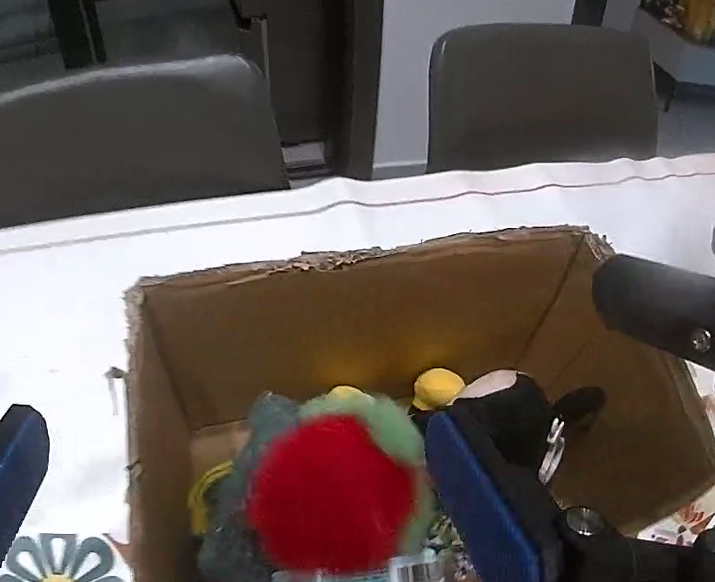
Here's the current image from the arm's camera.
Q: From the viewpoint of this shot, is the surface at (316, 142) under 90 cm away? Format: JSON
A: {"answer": false}
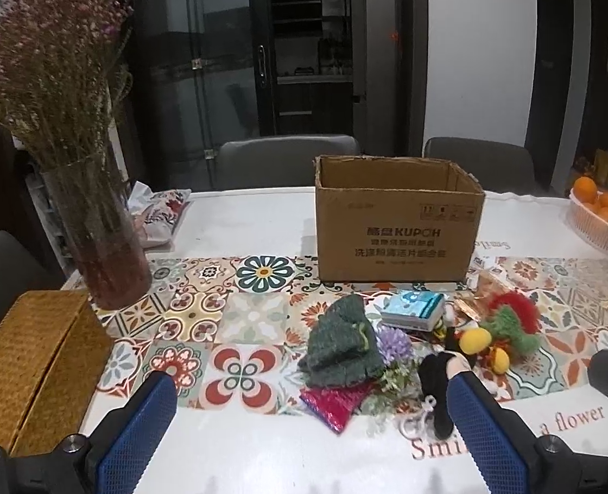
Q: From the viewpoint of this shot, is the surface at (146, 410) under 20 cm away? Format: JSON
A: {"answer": true}
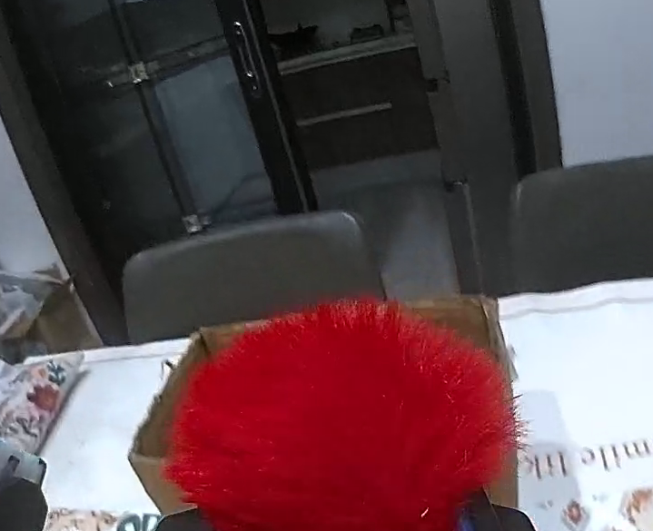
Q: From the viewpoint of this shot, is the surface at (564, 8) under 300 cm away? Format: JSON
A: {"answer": true}
